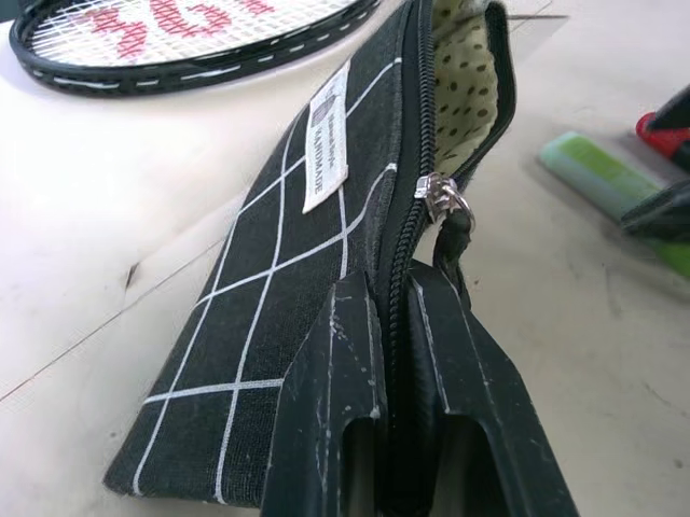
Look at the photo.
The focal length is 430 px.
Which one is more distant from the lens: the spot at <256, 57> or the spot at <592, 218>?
The spot at <256, 57>.

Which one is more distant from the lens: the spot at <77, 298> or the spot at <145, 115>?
The spot at <145, 115>.

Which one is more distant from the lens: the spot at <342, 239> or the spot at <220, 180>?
The spot at <220, 180>.

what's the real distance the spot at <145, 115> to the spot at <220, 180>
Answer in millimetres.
91 millimetres.

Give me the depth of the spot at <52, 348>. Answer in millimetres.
167 millimetres.

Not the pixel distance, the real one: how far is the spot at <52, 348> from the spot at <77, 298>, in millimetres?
24 millimetres.

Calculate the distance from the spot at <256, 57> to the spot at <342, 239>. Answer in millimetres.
226 millimetres.

